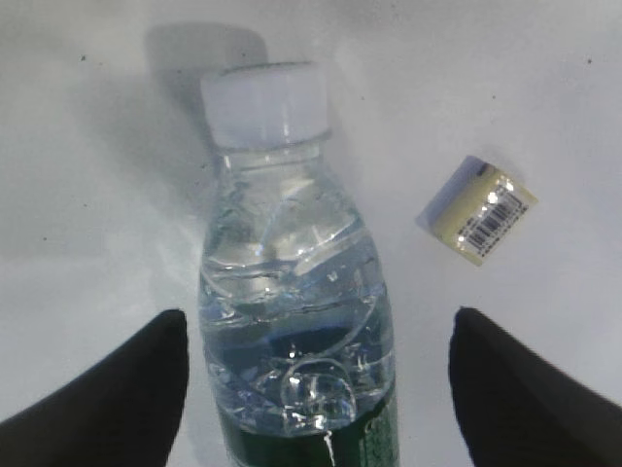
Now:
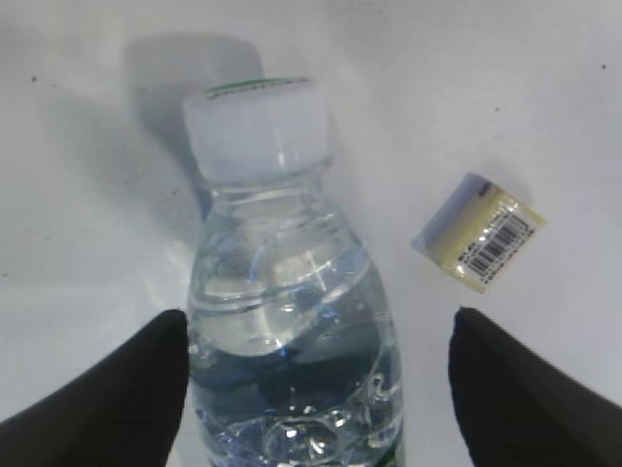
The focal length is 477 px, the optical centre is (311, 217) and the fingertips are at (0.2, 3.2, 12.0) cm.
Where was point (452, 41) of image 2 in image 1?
[452, 35]
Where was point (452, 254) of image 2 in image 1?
[452, 229]
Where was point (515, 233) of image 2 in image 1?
[510, 209]
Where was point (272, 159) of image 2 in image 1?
[278, 129]
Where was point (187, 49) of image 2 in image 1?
[202, 35]
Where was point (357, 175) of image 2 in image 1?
[361, 153]
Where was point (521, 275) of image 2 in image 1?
[515, 252]
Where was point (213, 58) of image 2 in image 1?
[223, 46]
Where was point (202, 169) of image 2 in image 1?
[215, 137]
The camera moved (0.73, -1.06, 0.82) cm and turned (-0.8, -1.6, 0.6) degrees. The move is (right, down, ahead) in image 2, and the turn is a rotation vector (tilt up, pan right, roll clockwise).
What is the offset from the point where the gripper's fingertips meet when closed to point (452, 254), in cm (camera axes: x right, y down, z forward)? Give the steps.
In image 1: (452, 229)
Lens distortion: small
With the camera's turn undone = (452, 229) rotated by (0.8, 1.6, -0.6) degrees = (467, 221)
Parallax in y = 221 − 254 = -33 px
Pixels from centre = 221 − 217 = 4 px
Depth = (focal length × move down − pixels from centre × move ahead) ÷ parallax = (477 × (-1.06) − 4 × 0.82) ÷ (-33) = (-505.62 − 3.28) ÷ (-33) = -508.9 ÷ (-33) = 15.4 cm
Right of the camera = (x − centre x) × depth ÷ focal length = (452 − 311) × 15.4 ÷ 477 = 4.6 cm
Down from the camera = (y − centre y) × depth ÷ focal length = (254 − 217) × 15.4 ÷ 477 = 1.2 cm
From the fingertips = (right, down, depth) − fingertips = (4.6, 1.2, 15.4) − (0.2, 3.2, 12.0) = (4.4, -2.0, 3.4) cm
If I closed now, would that point be between the fingertips? no
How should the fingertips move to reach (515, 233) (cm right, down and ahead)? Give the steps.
In image 1: (510, 209)
Lens distortion: small
With the camera's turn undone = (510, 209) rotated by (0.8, 1.6, -0.6) degrees = (526, 200)
Parallax in y = 200 − 233 = -33 px
Pixels from centre = 200 − 217 = -17 px
Depth = (focal length × move down − pixels from centre × move ahead) ÷ parallax = (477 × (-1.06) − (-17) × 0.82) ÷ (-33) = (-505.62 − (-13.94)) ÷ (-33) = -491.68 ÷ (-33) = 14.9 cm
Right of the camera = (x − centre x) × depth ÷ focal length = (515 − 311) × 14.9 ÷ 477 = 6.4 cm
Down from the camera = (y − centre y) × depth ÷ focal length = (233 − 217) × 14.9 ÷ 477 = 0.5 cm
From the fingertips = (right, down, depth) − fingertips = (6.4, 0.5, 14.9) − (0.2, 3.2, 12.0) = (6.2, -2.7, 2.9) cm
If I closed now, would that point be between the fingertips? no
